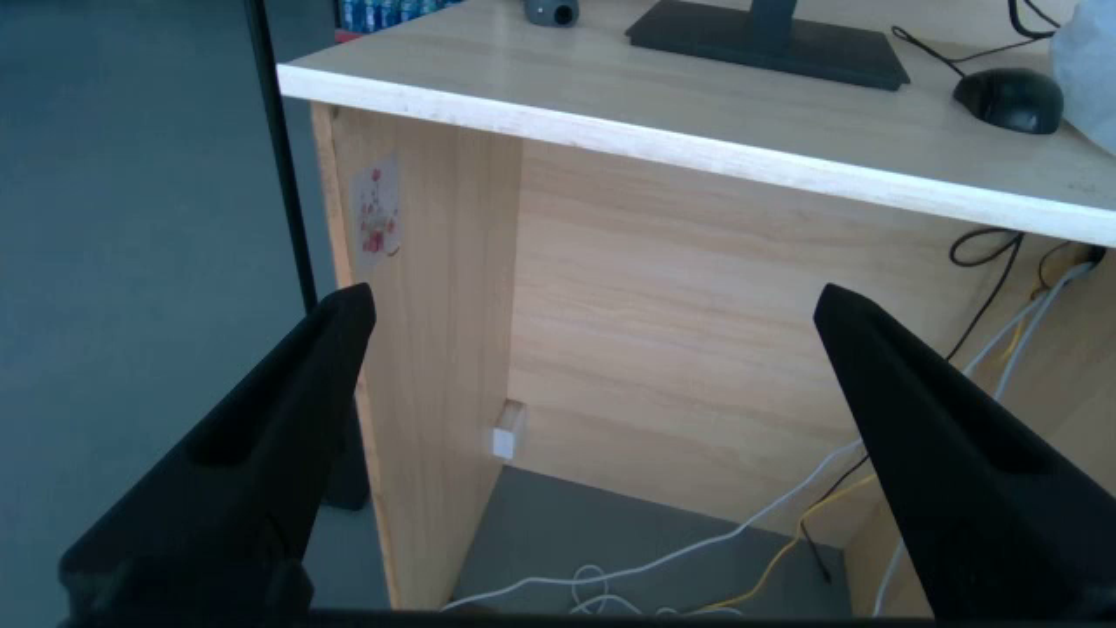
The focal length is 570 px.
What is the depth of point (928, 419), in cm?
9.2
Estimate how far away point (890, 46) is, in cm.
51.2
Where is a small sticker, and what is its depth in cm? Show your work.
Location: (374, 191)
Opposite edges: (373, 167), (376, 263)
Apparent size = √((376 − 373)² + (263 − 167)²) = 96 px
True size ≈ 8.4 cm
Distance from the camera = focal length × true size / apparent size = 570 × 8.4 / 96 = 49.9 cm
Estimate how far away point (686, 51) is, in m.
0.466
